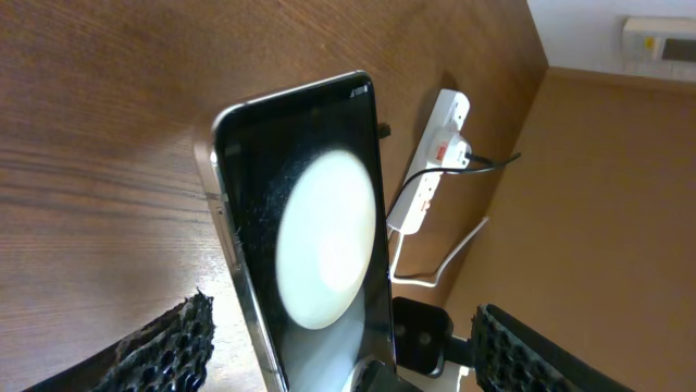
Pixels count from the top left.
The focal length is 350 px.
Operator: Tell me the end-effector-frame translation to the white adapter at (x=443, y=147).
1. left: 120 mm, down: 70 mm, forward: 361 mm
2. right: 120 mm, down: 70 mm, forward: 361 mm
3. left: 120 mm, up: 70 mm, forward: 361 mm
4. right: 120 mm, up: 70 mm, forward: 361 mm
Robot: 2
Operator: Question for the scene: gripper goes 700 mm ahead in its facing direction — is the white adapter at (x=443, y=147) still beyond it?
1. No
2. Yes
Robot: 1
